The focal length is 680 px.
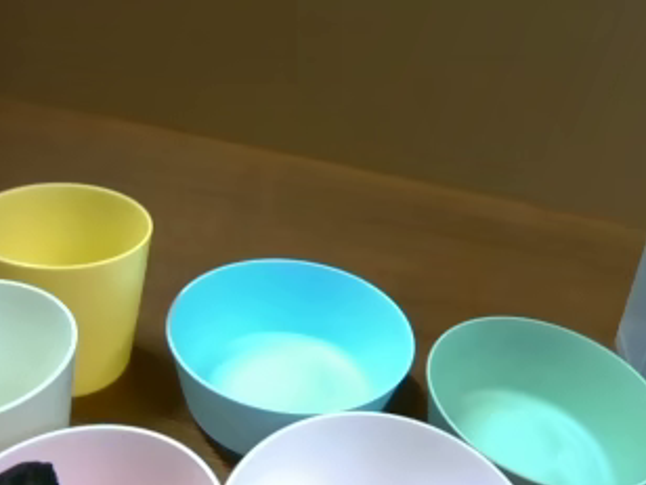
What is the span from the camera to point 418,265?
19.32 inches

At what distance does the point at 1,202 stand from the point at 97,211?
0.042m

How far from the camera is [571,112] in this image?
1.872 feet

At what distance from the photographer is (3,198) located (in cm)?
32.6

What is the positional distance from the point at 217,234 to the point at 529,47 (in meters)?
0.297

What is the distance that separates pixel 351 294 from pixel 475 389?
0.282 feet

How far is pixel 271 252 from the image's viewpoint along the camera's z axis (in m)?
0.481

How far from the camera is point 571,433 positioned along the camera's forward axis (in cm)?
35.3

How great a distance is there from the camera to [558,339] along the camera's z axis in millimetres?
361

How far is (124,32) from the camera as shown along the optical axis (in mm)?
607

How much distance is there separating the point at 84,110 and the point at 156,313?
317 millimetres

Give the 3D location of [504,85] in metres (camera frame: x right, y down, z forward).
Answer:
(0.155, -0.134, 0.570)

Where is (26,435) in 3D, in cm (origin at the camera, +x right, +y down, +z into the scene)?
(-9.4, 6.2, 22.7)

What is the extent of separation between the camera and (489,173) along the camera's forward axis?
0.609m

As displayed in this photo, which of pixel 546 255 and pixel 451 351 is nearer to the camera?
pixel 451 351

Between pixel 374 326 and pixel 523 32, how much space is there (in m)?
0.314

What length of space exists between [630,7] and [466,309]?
0.286 m

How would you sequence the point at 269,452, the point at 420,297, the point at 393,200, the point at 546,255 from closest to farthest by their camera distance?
the point at 269,452 → the point at 420,297 → the point at 546,255 → the point at 393,200

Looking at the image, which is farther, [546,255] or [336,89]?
[336,89]

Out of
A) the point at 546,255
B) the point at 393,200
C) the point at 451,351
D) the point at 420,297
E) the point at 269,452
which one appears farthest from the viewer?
the point at 393,200

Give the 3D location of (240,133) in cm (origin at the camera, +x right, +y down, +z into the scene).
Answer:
(-7.3, -9.9, 63.2)

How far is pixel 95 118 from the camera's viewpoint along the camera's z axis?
0.638m

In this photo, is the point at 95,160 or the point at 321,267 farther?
the point at 95,160
